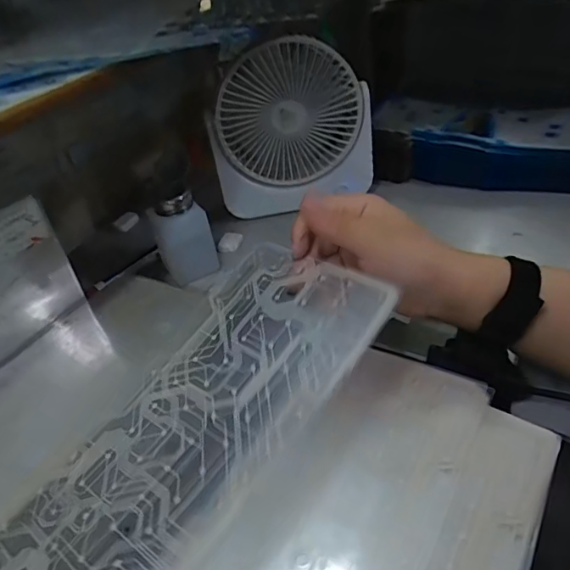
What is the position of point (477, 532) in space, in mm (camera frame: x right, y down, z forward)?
(107, 137, 275)

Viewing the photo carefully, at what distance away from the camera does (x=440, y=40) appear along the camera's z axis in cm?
73.8

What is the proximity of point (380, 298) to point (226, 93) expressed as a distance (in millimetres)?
332

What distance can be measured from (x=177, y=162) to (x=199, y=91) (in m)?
0.24

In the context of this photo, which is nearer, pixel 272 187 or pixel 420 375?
pixel 420 375

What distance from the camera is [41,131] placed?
0.980 ft

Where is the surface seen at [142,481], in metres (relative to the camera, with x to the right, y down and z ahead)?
(-0.077, 0.107, 0.270)

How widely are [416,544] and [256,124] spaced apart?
1.495ft

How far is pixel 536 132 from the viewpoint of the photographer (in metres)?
0.63

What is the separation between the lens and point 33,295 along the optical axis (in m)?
0.43

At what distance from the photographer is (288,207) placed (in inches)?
24.87

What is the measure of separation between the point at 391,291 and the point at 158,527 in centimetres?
19.3

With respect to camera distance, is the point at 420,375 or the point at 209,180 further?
the point at 209,180

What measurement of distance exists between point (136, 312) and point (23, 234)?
4.43 inches

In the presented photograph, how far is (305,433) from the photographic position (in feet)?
0.94

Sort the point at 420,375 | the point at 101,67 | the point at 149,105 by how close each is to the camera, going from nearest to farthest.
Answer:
the point at 101,67, the point at 420,375, the point at 149,105

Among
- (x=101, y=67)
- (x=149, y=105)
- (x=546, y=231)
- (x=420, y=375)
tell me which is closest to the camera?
(x=101, y=67)

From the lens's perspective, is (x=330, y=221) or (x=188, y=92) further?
(x=188, y=92)

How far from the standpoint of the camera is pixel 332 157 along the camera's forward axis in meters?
0.60

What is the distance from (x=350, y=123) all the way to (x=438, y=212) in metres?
0.15

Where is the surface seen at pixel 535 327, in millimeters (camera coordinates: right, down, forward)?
(172, 29, 341)

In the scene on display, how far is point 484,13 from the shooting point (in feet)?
2.22

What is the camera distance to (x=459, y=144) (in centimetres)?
62.7
